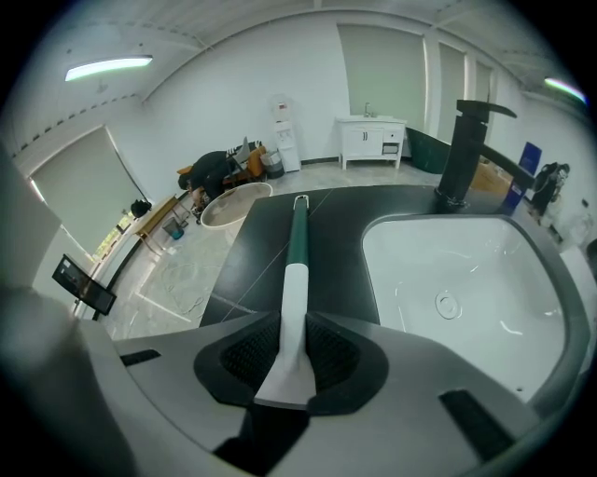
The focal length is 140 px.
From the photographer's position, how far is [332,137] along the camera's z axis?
6.575 feet

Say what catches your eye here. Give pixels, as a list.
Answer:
- squeegee [297, 245]

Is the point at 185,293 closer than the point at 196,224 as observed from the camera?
Yes

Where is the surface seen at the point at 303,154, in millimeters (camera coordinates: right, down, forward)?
(122, -1563, 2282)

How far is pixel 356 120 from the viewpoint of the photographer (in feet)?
4.702

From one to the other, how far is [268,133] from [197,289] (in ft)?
8.236

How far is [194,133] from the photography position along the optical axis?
77.35 inches

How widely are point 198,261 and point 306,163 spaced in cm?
233.5

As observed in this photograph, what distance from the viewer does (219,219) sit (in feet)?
3.759

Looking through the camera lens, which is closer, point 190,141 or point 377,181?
point 377,181

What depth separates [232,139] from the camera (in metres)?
2.112

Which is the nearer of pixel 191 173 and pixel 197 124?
pixel 191 173

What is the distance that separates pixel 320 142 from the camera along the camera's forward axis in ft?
6.856

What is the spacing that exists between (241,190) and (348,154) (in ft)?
5.406

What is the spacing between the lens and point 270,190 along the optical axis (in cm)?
101.2

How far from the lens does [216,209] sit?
43.81 inches

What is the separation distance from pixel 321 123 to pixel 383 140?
1.005 m

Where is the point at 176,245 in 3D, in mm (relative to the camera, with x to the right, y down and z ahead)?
(-1638, 57, 1581)
